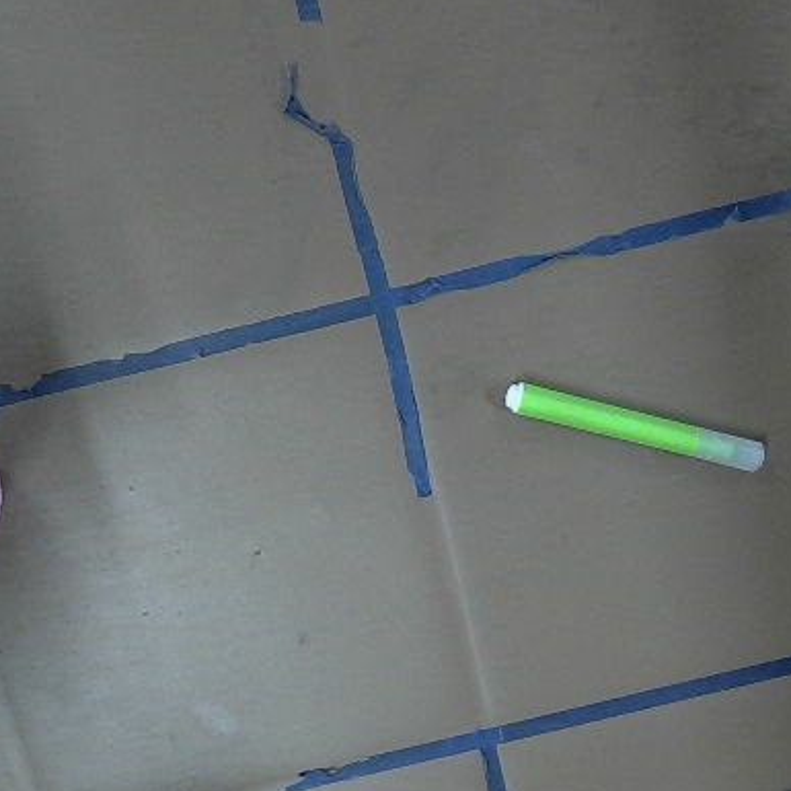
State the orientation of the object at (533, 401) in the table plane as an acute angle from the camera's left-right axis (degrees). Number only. 14
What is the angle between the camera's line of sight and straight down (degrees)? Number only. 6
